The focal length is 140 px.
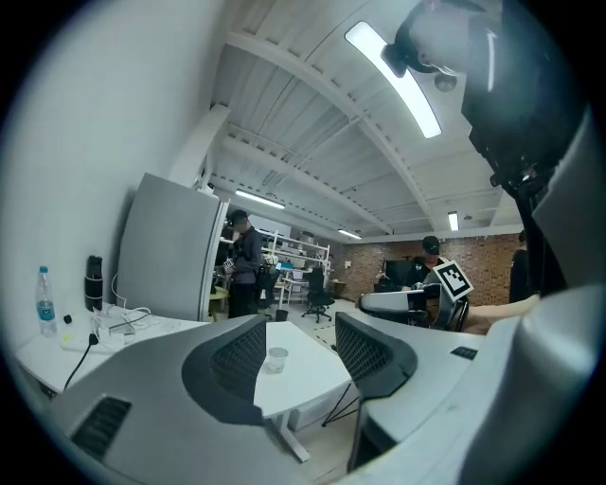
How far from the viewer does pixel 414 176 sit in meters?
2.066

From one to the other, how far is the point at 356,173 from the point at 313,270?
2465 millimetres

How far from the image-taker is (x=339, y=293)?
573.3cm

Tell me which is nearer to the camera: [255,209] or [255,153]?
[255,153]

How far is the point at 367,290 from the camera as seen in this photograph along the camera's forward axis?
16.334 ft

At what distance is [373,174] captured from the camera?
2.353 m

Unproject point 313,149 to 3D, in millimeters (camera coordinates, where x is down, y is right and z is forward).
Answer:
(-1467, 165, 2044)

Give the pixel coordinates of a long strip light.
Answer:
(411, 94)

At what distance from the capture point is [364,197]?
10.477 ft

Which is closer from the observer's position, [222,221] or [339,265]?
[222,221]

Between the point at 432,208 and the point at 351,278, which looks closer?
the point at 432,208

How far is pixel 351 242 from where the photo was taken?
5.603m

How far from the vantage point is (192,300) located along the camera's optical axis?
69.6 centimetres

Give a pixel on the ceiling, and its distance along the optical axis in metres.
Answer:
(311, 142), 1.914 metres

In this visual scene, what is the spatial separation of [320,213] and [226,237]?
9.707 feet

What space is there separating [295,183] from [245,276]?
2416 mm

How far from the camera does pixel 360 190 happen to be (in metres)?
2.955

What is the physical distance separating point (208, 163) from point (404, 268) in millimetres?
5078

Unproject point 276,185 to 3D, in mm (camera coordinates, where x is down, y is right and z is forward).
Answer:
(-1245, -608, 3018)
